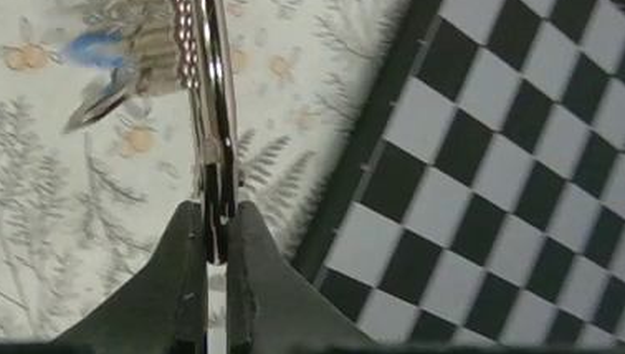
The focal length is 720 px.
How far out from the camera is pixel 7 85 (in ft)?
0.93

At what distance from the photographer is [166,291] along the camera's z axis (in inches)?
3.75

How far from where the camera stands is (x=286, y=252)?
14.96 inches

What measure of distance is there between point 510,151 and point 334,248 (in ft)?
0.41

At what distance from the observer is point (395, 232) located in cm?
39.0

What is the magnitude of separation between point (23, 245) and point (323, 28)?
0.589 ft

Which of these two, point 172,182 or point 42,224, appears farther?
point 172,182

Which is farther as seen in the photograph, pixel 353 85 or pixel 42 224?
pixel 353 85

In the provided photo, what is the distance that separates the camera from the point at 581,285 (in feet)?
1.59

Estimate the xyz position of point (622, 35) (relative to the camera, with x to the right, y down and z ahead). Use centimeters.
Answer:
(18.9, -8.8, 46.2)

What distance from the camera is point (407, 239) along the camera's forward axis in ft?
1.29

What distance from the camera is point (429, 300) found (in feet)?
1.35

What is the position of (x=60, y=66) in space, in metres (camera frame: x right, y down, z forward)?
(-0.108, -0.047, 0.294)

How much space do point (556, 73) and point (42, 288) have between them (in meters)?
0.31

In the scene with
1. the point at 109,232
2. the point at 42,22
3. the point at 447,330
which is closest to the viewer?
the point at 42,22

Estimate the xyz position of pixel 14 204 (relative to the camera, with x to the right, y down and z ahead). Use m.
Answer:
(-0.128, 0.012, 0.295)

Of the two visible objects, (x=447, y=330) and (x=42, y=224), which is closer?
(x=42, y=224)

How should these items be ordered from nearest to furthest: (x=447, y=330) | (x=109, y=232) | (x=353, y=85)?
(x=109, y=232) < (x=353, y=85) < (x=447, y=330)

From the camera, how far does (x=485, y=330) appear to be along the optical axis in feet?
1.45

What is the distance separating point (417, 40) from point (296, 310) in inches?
11.79

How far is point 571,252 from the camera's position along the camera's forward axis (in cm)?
47.2

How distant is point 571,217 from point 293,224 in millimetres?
190

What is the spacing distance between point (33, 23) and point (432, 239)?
0.24 m
